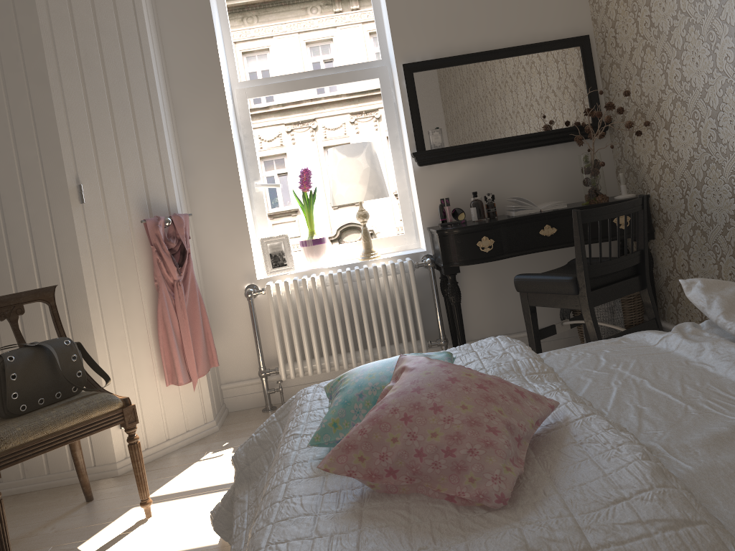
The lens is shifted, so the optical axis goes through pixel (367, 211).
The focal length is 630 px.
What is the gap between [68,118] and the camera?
112 inches

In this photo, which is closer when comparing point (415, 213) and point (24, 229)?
point (24, 229)

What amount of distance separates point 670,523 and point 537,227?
2.37 m

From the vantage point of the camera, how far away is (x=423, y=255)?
139 inches

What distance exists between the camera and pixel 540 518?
3.10 ft

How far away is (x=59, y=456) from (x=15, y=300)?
2.57 ft

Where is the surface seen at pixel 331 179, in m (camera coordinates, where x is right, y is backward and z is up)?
(-0.20, -3.52, 0.18)

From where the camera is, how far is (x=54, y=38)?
9.29 ft

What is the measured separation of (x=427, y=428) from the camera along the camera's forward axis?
3.69 ft

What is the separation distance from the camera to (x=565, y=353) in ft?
6.22

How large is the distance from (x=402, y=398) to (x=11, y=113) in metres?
2.41

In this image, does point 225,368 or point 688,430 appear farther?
point 225,368

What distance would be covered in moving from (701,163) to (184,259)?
241 centimetres

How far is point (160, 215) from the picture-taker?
3.11m

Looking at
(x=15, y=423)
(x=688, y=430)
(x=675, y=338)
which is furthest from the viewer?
(x=15, y=423)

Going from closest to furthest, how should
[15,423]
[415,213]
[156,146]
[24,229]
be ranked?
[15,423] → [24,229] → [156,146] → [415,213]

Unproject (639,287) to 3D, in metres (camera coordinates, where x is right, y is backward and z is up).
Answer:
(1.17, -2.73, -0.33)

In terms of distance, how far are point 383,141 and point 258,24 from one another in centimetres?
102

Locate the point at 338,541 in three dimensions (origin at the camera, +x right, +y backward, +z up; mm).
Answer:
(-46, -1000, -520)

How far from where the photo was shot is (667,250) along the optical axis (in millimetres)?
3122

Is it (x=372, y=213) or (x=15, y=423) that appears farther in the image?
(x=372, y=213)

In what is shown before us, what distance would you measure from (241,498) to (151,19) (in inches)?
98.3

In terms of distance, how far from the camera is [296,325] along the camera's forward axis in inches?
133
